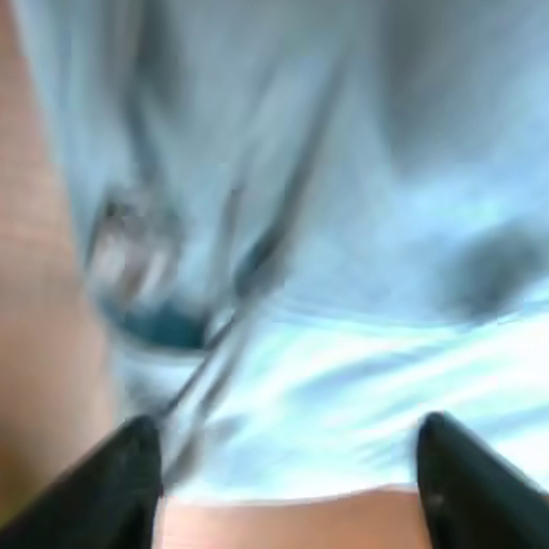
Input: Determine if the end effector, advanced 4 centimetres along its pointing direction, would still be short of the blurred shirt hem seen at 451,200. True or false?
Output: True.
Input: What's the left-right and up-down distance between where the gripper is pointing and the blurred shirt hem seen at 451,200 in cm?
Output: Right: 5 centimetres / up: 2 centimetres.
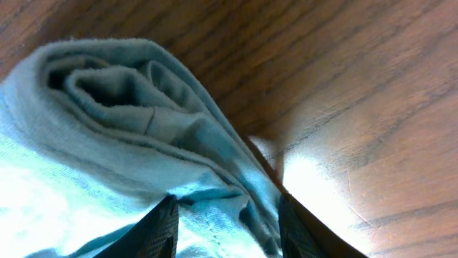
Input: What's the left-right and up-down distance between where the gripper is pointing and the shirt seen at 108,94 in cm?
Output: Left: 4 centimetres / up: 5 centimetres.
